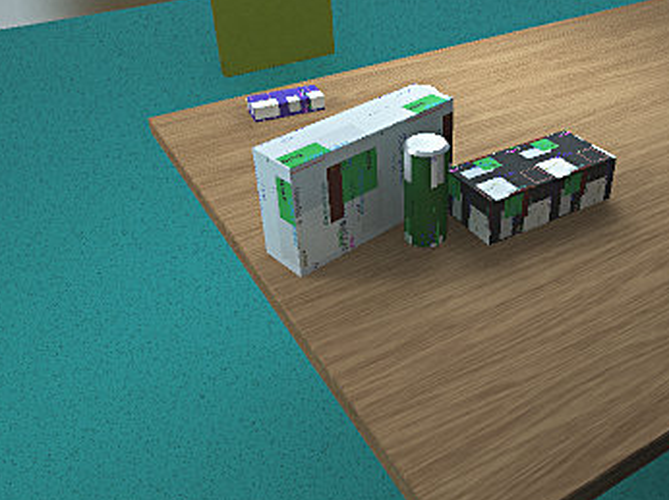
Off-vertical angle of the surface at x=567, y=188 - 0°
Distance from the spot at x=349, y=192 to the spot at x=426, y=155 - 4.0 in
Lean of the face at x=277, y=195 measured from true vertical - 0°
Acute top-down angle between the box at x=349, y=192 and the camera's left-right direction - 40°
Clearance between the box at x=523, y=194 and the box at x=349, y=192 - 0.8 in
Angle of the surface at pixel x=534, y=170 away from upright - 90°
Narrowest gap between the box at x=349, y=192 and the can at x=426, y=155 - 0.8 in
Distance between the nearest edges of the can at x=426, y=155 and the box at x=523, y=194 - 1.2 in
